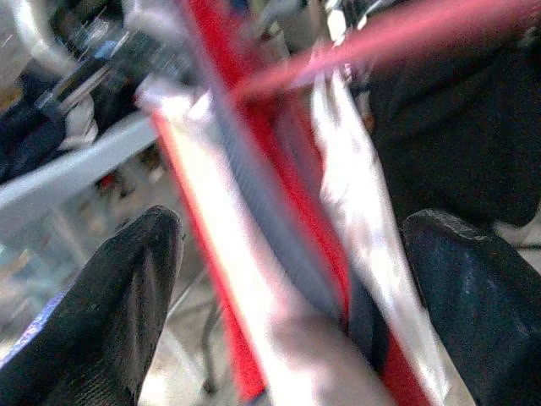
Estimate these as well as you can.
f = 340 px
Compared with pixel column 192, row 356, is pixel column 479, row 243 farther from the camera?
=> No
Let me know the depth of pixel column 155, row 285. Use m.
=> The camera is 0.078 m from pixel column 155, row 285.
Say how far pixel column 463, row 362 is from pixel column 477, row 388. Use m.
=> Approximately 0.005 m.
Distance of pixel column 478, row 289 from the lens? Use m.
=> Approximately 0.068 m.
